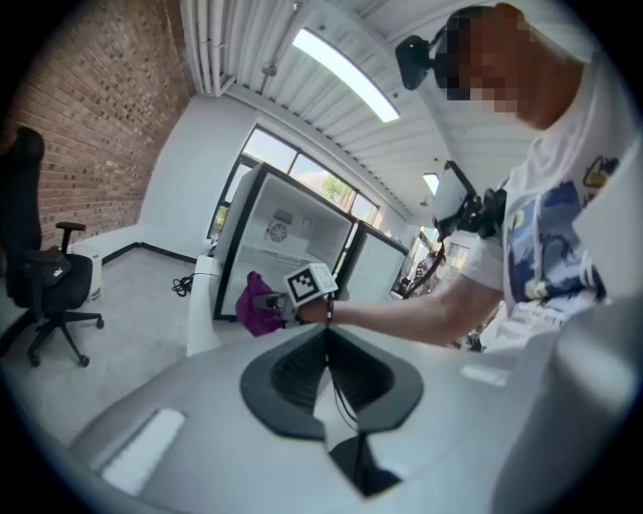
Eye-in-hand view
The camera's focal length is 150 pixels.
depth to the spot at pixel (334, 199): 127.6 inches
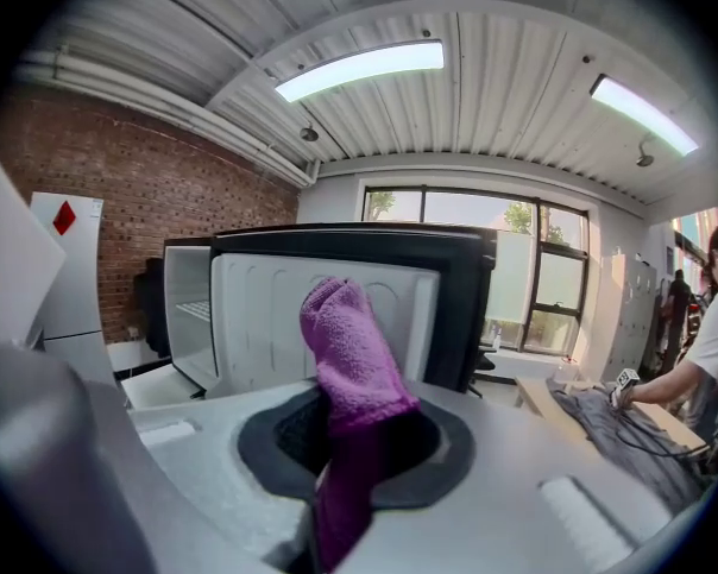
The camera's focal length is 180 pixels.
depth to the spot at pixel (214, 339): 10.4 inches
